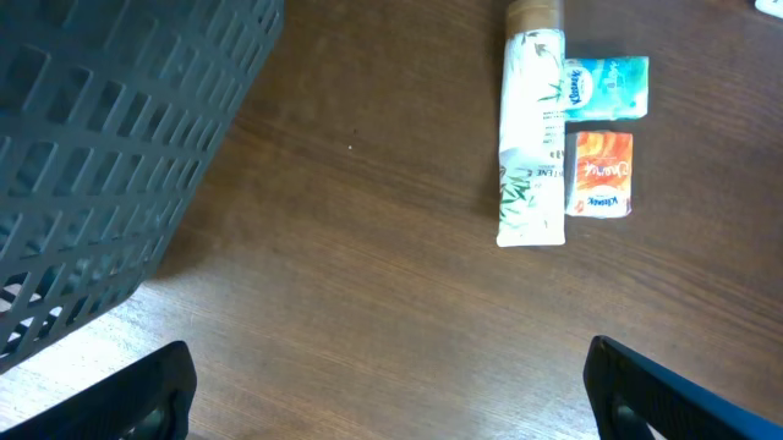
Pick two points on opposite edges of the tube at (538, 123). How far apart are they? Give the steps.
Actual size ≈ 5.1 cm
Endpoints: (500, 123), (563, 123)
Size in the image = 563 - 500 = 63 px
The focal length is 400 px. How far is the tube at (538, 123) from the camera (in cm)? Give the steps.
Distance from the camera = focal length · actual size / size in the image = 400 · 5.1 / 63 = 32.4 cm
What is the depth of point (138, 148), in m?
0.242
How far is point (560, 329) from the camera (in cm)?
38.3
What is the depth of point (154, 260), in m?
0.367
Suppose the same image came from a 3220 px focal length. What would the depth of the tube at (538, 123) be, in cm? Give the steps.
Distance from the camera = focal length · actual size / size in the image = 3220 · 5.1 / 63 = 260.7 cm
